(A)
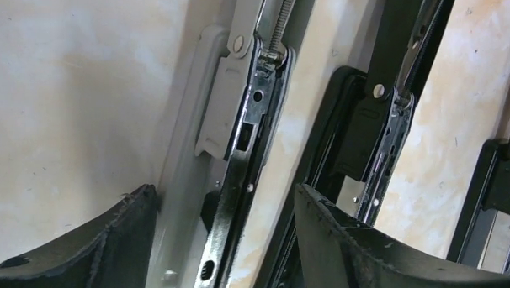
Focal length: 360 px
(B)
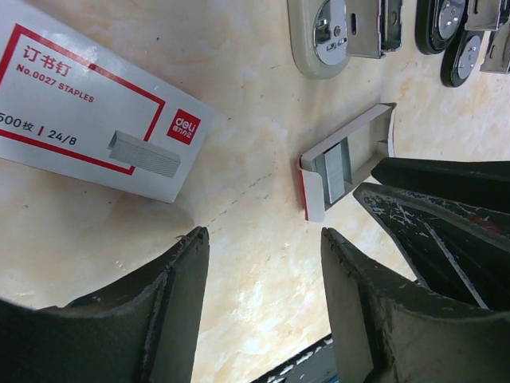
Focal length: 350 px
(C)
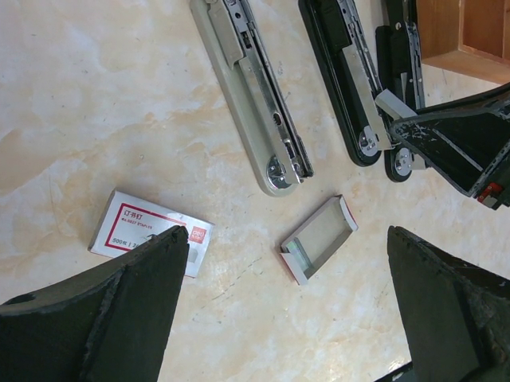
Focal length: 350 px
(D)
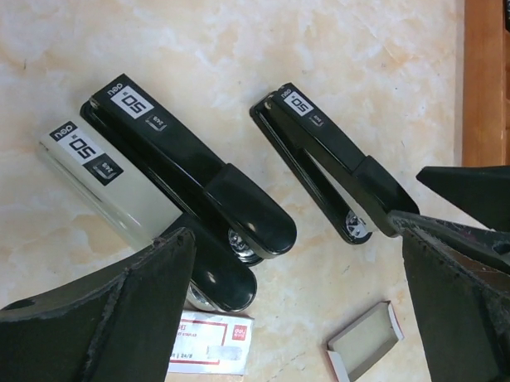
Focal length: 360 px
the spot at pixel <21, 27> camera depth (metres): 0.231
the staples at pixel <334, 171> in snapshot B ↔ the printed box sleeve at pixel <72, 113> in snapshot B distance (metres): 0.136
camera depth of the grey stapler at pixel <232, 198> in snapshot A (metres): 0.135
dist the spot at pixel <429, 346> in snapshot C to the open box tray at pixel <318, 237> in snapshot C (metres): 0.198
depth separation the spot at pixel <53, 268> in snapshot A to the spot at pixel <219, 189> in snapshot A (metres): 0.070
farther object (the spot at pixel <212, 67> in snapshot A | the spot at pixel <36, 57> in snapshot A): spot at pixel <212, 67> in snapshot A
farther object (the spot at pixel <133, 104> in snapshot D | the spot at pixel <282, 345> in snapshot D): spot at pixel <282, 345> in snapshot D
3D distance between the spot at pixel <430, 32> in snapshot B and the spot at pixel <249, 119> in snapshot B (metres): 0.129
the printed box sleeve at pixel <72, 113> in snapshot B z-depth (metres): 0.095
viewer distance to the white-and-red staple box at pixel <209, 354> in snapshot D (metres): 0.242
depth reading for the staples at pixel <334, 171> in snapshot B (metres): 0.192
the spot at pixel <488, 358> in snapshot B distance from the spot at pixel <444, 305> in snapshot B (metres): 0.026
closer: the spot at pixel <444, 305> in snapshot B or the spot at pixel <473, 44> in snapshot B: spot at pixel <444, 305> in snapshot B
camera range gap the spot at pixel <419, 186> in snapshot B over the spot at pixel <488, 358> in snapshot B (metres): 0.119
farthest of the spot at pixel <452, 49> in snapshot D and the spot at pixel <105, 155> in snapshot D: spot at pixel <452, 49> in snapshot D
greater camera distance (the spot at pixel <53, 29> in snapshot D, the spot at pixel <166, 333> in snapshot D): spot at pixel <53, 29> in snapshot D
